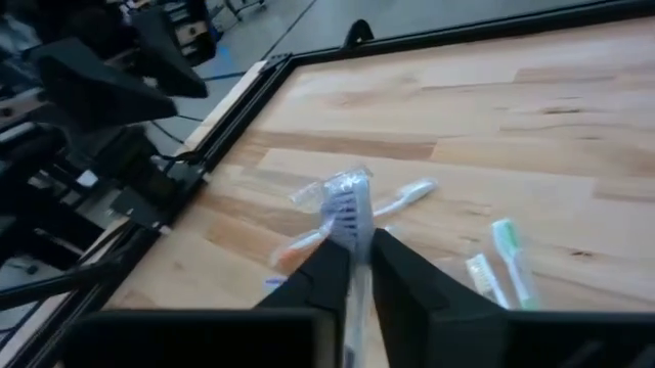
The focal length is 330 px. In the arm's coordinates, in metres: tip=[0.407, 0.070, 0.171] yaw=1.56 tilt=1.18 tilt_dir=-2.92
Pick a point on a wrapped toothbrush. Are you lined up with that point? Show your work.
Wrapped toothbrush: pixel (348, 209)
Spot straight below the gripper: (359, 242)
Error right in the image ≈ 0.004 m
Error up in the image ≈ -0.001 m
Image right, in the arm's axes = (cos(yaw), sin(yaw)) = (cos(1.56), sin(1.56)) = (0.011, 1.000)
Image up, in the arm's axes = (-sin(yaw), cos(yaw)) = (-1.000, 0.011)
Move = error right × image right + error up × image up = 0.004 × (0.011, 1.000) + (-0.001) × (-1.000, 0.011) = (0.001, 0.004) m
Goal = tip + move = (0.407, 0.070) + (0.001, 0.004) = (0.408, 0.074) m
Length of the move = √(0.001² + 0.004²) = 0.004 m
Lined up (within 0.02 m)? 0.004 < 0.02, so yes
